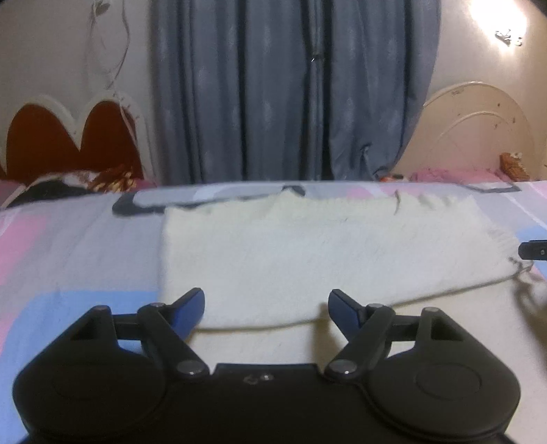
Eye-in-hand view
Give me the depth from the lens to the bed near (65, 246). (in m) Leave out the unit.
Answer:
0.219
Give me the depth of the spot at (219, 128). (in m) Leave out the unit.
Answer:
1.035
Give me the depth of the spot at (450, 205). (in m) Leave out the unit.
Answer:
0.308
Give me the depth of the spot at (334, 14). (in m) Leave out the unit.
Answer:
0.836
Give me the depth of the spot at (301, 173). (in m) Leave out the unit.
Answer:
1.250
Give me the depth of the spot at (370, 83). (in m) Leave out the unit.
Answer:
0.980
